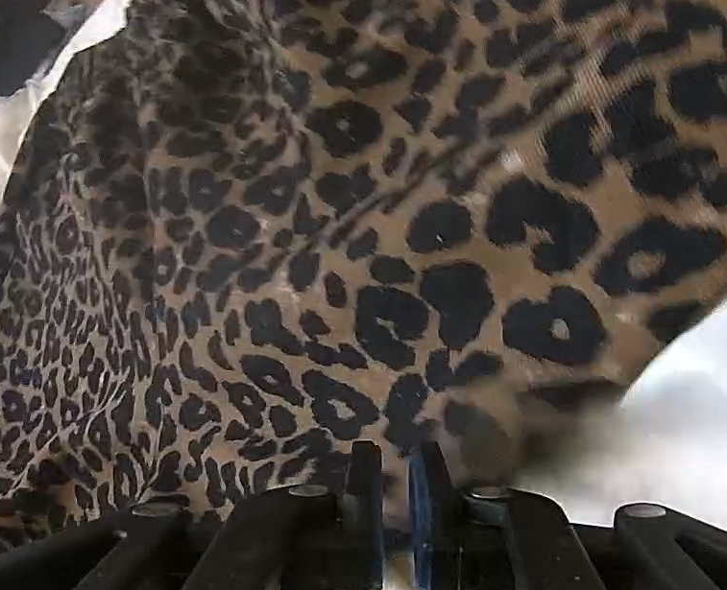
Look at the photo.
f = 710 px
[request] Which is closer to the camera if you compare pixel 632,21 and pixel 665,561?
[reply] Pixel 665,561.
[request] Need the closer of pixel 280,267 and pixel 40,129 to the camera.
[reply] Pixel 280,267.
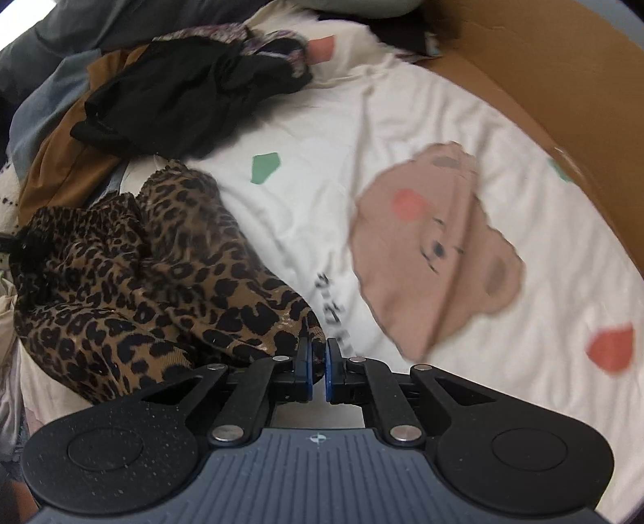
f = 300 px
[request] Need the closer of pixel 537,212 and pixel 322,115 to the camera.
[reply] Pixel 537,212.
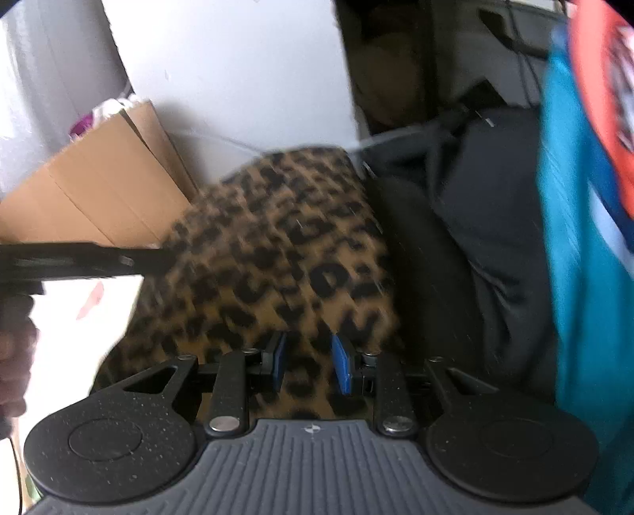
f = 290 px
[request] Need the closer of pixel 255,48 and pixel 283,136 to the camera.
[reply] Pixel 255,48.
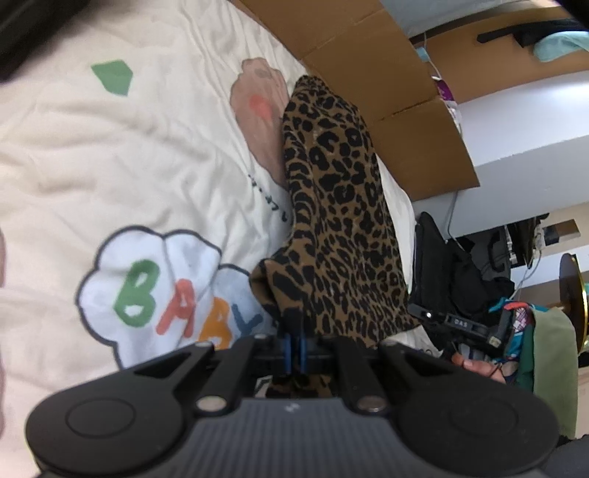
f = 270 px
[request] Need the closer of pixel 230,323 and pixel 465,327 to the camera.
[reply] Pixel 230,323.
